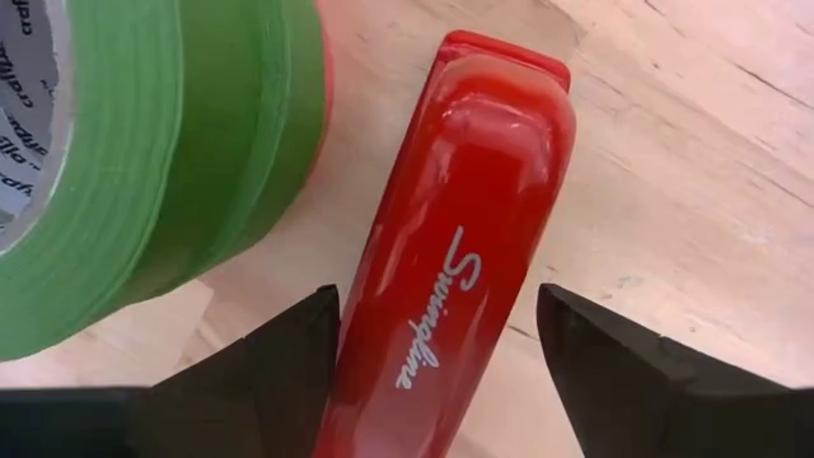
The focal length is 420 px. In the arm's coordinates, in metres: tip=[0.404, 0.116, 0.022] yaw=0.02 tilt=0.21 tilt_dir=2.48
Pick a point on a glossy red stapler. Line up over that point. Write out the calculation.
Glossy red stapler: at (444, 255)
Where the gripper would land: (444, 302)
Gap right in the image ~ 0.001 m
Gap up in the image ~ 0.021 m
Image right, in the arm's axes = (cos(yaw), sin(yaw)) = (cos(0.02), sin(0.02)) = (1.000, 0.020)
Image up, in the arm's axes = (-sin(yaw), cos(yaw)) = (-0.020, 1.000)
Move = gap right * image right + gap up * image up = 0.001 * (1.000, 0.020) + 0.021 * (-0.020, 1.000) = (0.001, 0.021) m
New position = tip + move = (0.404, 0.116) + (0.001, 0.021) = (0.405, 0.137) m
Length of the move = sqrt(0.001**2 + 0.021**2) = 0.021 m
Lined up already (within 0.02 m)? 0.021 >= 0.02, so no
